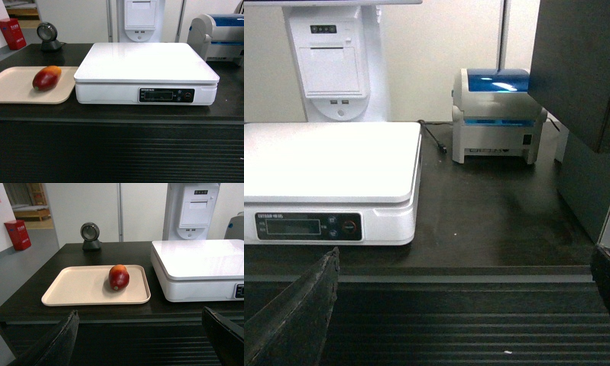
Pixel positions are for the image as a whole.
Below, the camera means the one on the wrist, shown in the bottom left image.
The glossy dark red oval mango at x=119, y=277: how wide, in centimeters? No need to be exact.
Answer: 6
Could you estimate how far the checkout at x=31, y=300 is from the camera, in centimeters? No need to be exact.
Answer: 44
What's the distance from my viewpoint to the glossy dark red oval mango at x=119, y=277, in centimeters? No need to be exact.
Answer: 44
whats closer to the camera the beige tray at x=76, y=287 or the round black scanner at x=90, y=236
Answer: beige tray
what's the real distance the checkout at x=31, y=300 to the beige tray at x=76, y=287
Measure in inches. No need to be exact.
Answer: 5
